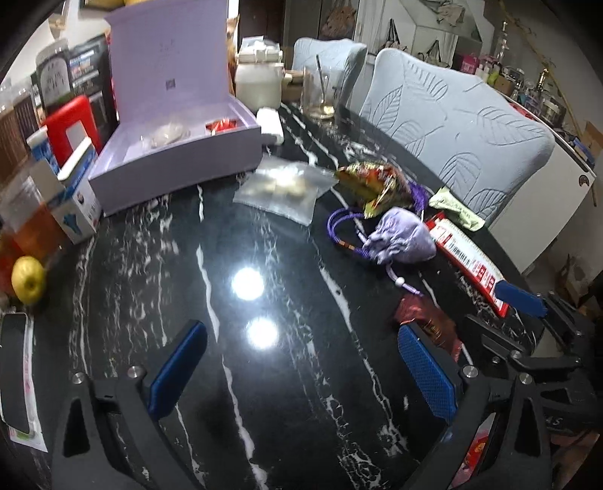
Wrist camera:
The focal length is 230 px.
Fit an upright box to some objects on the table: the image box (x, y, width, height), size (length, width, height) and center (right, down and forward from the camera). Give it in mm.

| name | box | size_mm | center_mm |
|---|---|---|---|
| purple drawstring pouch | [363, 207, 73, 57] | [55, 54, 36] | [84, 4, 187] |

